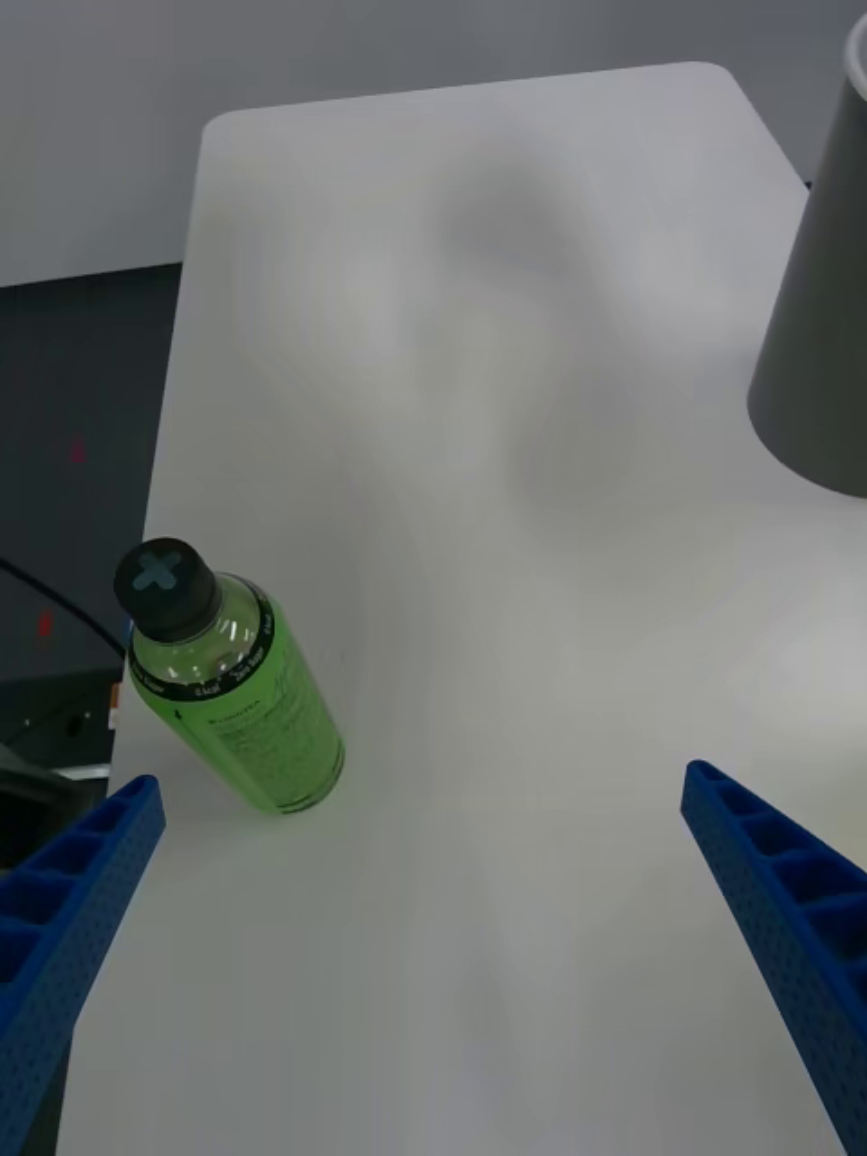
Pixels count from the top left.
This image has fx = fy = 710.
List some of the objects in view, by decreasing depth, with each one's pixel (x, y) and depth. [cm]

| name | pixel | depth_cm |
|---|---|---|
| gray cup | [808, 392] | 45.1 |
| green bottle | [210, 652] | 25.6 |

